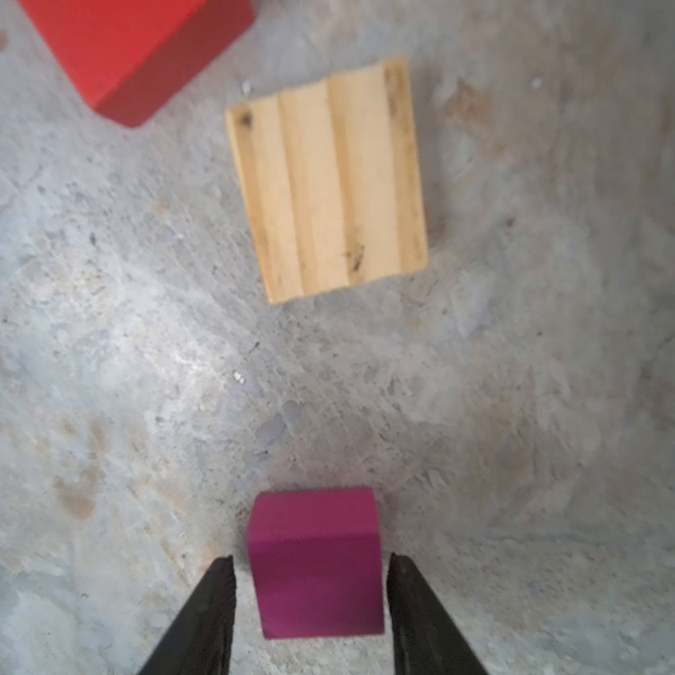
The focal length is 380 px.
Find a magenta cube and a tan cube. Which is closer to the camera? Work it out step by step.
Magenta cube: at (313, 532), depth: about 8.4 cm
Tan cube: at (324, 142), depth: about 6.2 cm
Comparison: 6.2 < 8.4
Closer: tan cube
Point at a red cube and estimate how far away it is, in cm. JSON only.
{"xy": [129, 48], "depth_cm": 5.7}
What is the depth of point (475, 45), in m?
0.07
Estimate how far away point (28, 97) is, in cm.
7.2
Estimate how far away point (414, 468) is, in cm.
9.3
